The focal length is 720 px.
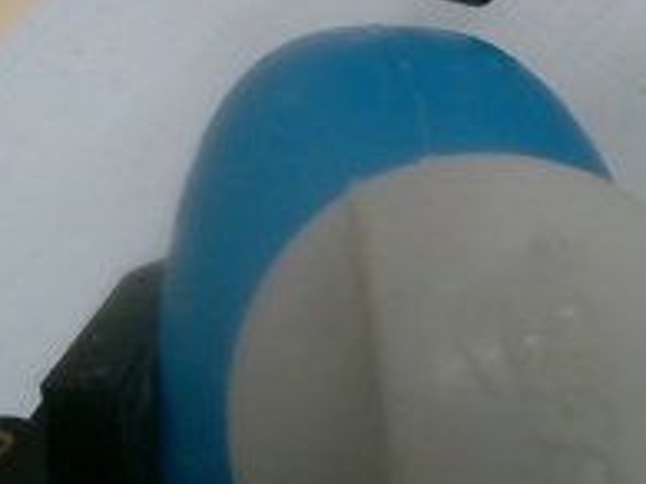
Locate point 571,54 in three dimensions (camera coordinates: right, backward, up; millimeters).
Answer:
(168, -488, 126)

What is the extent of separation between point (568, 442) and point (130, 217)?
44.2 cm

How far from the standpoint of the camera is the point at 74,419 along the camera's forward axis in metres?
0.07

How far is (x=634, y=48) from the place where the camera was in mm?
488

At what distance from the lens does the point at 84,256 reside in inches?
18.30

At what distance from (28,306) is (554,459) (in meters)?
0.46

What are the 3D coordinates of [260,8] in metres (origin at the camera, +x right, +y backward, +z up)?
(-0.044, -0.502, 0.162)

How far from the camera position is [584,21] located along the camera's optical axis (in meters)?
0.49

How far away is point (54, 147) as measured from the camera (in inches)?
19.02

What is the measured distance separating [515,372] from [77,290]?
441 mm

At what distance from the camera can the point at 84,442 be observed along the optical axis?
0.07m

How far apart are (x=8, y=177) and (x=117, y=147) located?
76 mm

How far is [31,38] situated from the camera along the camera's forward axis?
0.50 metres

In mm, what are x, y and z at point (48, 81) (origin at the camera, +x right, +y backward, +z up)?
(-190, -495, 111)

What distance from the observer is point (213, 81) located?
0.49 metres

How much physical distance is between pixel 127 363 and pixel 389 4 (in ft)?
1.52

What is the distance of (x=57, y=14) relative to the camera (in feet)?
1.66
